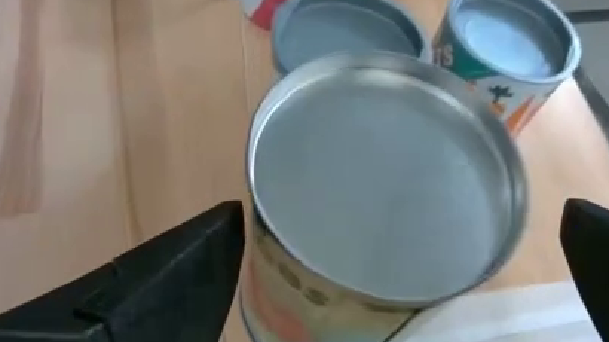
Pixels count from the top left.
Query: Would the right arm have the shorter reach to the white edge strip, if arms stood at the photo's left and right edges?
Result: yes
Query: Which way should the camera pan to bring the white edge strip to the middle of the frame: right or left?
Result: right
